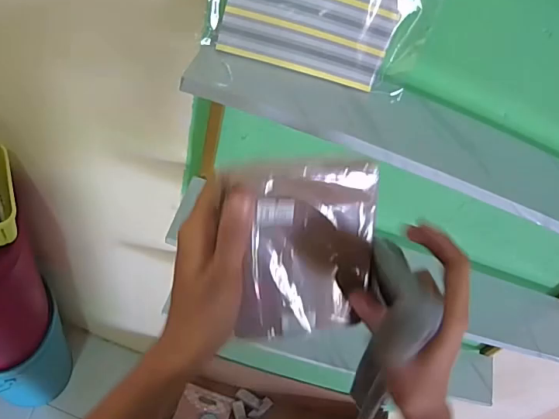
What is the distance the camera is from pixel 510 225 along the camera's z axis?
1.962 ft

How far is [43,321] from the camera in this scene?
89.6 cm

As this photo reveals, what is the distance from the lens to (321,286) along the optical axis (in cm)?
30.5

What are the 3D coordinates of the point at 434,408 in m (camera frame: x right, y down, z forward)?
(0.107, 0.136, 0.296)

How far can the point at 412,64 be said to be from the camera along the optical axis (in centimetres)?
41.8

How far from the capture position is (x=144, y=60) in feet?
1.658

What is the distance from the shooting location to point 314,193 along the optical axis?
0.277m

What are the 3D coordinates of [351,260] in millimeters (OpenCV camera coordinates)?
(46, 32, 301)

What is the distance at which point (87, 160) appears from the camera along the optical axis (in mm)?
689

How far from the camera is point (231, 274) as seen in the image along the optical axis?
0.880 ft

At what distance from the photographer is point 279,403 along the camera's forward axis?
1.269m
